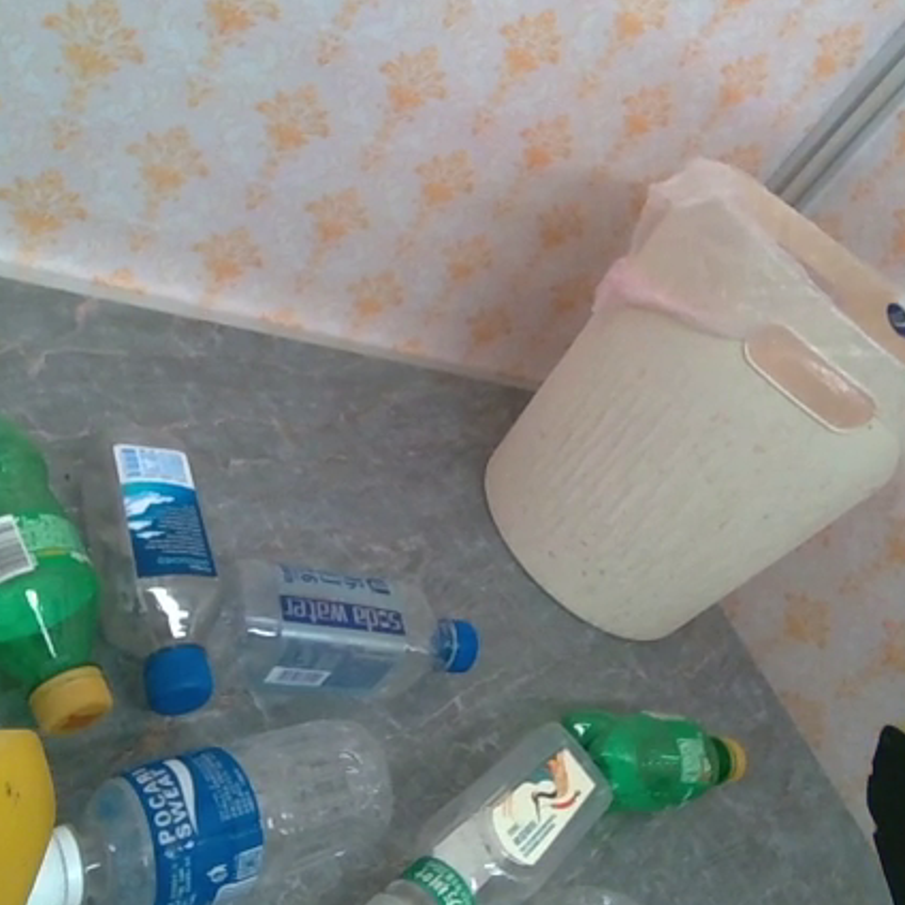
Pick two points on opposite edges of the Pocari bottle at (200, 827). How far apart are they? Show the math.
Physical size ≈ 6.1 cm
Endpoints: (175, 757), (227, 901)
Apparent size = sqrt((227 - 175)^2 + (901 - 757)^2) = 153 px
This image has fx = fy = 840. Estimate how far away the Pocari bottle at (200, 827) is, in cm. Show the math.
Distance = focal length * physical size / apparent size = 840 * 6.1 / 153 = 33.5 cm
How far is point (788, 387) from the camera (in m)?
0.51
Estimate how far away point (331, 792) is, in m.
0.37
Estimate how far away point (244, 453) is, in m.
0.58
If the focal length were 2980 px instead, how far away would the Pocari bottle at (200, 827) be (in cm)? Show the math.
Distance = focal length * physical size / apparent size = 2980 * 6.1 / 153 = 118.8 cm
